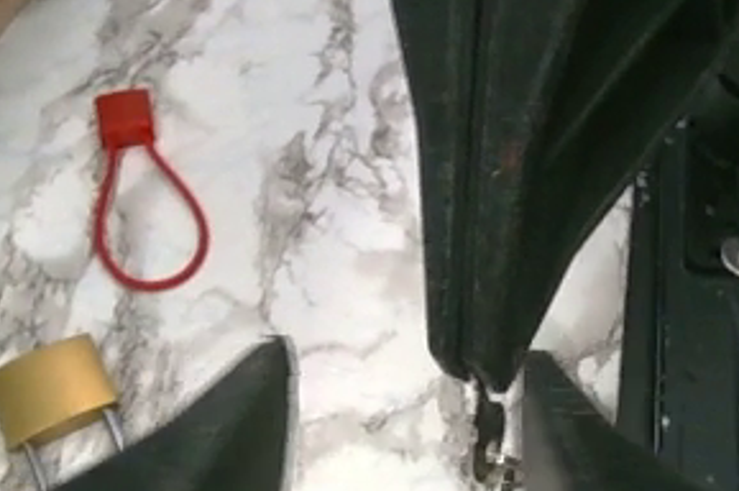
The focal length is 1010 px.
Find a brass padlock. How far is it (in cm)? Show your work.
Location: (57, 389)
Opposite edges: (3, 437), (110, 383)
Apparent span = √((110 − 3)² + (437 − 383)²) = 120 px
Physical span ≈ 5.6 cm
Distance = focal length × physical span ÷ apparent span = 1010 × 5.6 ÷ 120 = 47.1 cm
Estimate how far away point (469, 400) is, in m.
0.527
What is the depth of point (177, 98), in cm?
63.8
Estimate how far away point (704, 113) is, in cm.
59.5
